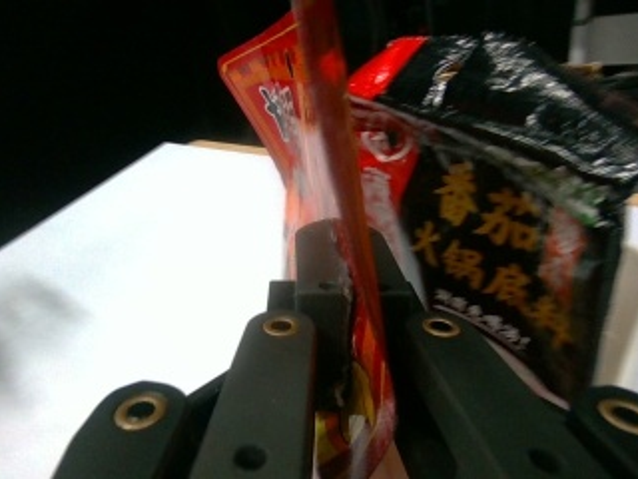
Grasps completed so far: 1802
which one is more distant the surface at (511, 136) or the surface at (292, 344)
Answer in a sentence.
Between the surface at (511, 136) and the surface at (292, 344), the more distant from the lens is the surface at (511, 136).
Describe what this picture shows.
A dark gripper holds a red packet above a white surface, with a black packet bearing gold Chinese characters behind it.
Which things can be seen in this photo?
A red packet, a black packet with gold Chinese characters, a white surface and a dark gripper are in view.
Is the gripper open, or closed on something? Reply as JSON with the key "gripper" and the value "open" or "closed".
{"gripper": "closed"}
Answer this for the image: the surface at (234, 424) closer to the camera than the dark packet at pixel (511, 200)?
Yes
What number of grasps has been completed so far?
1802 grasps
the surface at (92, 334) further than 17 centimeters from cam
Yes
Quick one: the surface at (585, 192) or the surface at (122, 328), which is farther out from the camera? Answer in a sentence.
Of the surface at (122, 328) and the surface at (585, 192), the camera is farther from the surface at (122, 328).
